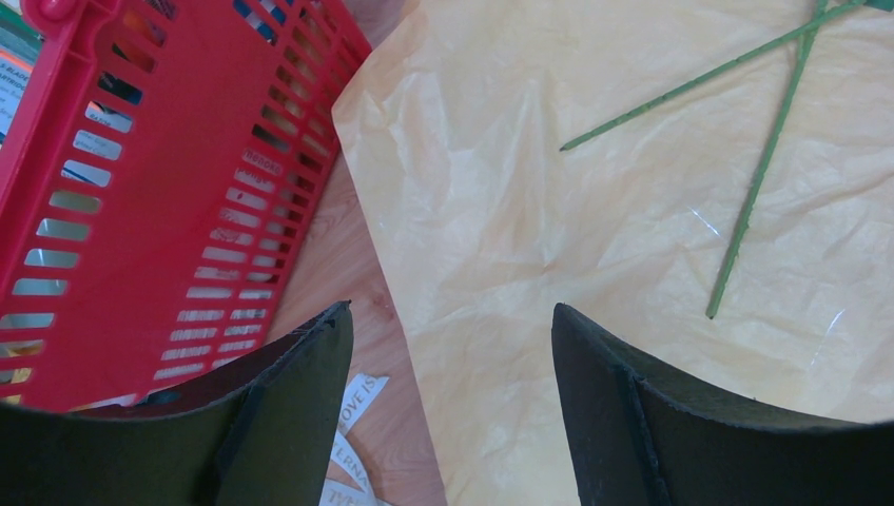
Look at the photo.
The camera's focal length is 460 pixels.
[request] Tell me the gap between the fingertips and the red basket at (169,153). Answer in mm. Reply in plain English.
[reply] The red basket at (169,153) lies roughly 216mm from the fingertips.
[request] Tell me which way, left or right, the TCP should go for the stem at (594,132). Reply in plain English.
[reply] In this image, the stem at (594,132) sits on the gripper's right.
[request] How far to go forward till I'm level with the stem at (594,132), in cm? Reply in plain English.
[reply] The forward offset of the stem at (594,132) from the gripper's fingertips along the approach axis is 20.1cm.
